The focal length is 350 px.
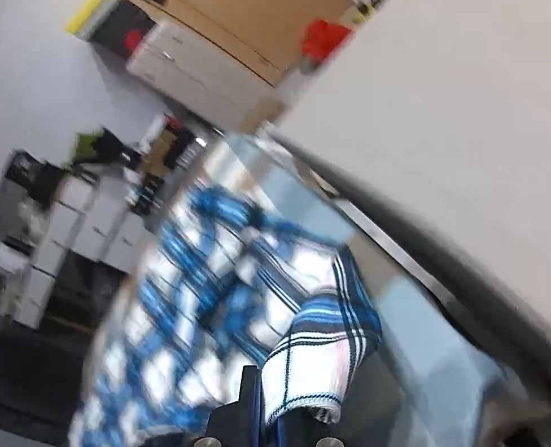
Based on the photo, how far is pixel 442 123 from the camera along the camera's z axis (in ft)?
0.58

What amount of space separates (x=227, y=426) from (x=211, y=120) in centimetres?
148.4

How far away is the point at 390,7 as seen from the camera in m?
0.31

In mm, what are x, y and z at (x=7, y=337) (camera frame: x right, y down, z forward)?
(-1496, 568, 1435)

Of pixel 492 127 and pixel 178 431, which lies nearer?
pixel 492 127

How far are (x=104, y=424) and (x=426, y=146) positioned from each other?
1.497 ft

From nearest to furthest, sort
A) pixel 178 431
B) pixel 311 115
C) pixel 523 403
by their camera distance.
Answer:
pixel 523 403, pixel 178 431, pixel 311 115

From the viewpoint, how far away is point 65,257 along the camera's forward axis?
4.839 ft

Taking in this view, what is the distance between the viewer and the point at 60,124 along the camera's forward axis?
159.7cm

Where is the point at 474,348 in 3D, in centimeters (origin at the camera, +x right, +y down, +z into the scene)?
(10.1, 5.8, 14.6)

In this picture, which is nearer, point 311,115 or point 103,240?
point 311,115

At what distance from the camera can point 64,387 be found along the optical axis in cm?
176.3

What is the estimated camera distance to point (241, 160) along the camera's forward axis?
0.51m

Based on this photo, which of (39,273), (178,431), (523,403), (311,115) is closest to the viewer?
(523,403)

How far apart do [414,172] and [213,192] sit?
232mm

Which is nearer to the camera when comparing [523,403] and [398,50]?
[523,403]

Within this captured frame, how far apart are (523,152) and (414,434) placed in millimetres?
150

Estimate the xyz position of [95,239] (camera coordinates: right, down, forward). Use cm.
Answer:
(-84.0, 5.2, 147.4)

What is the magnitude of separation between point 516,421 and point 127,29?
1.73 m

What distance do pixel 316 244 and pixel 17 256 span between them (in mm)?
1680

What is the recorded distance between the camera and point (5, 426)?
176.7 centimetres

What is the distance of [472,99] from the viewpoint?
16.8cm

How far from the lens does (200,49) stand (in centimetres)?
129.7
